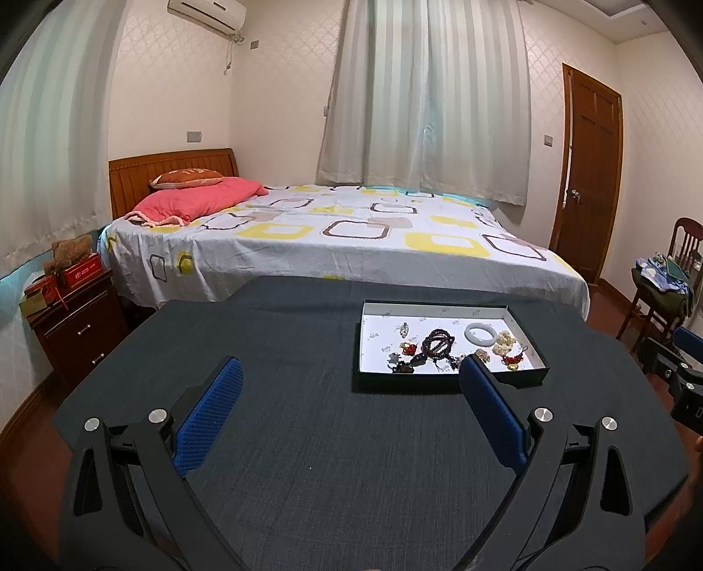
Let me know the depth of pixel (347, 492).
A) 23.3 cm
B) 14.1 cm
A) 23.3 cm
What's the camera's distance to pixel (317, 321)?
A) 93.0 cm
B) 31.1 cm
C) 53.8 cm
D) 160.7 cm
C) 53.8 cm
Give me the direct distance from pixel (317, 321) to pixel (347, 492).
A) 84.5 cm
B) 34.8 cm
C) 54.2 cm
B) 34.8 cm
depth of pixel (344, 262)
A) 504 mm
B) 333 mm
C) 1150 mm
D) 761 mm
D) 761 mm
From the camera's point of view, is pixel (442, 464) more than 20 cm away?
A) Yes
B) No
A) Yes
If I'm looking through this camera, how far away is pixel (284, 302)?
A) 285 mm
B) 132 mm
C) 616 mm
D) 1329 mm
C) 616 mm
